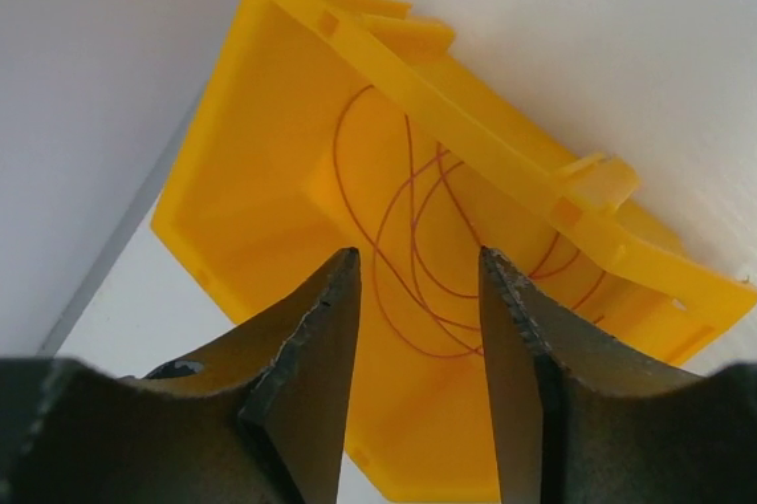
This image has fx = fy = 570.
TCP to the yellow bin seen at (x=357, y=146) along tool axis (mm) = 108
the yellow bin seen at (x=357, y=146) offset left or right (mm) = left: 30
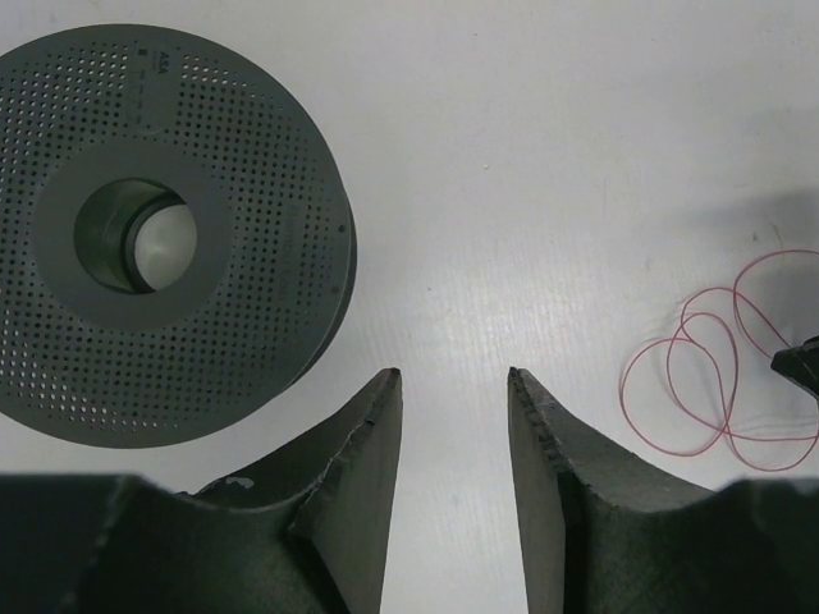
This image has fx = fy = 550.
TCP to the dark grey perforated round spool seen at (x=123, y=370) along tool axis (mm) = 65
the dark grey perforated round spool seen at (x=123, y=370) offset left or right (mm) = left: 158
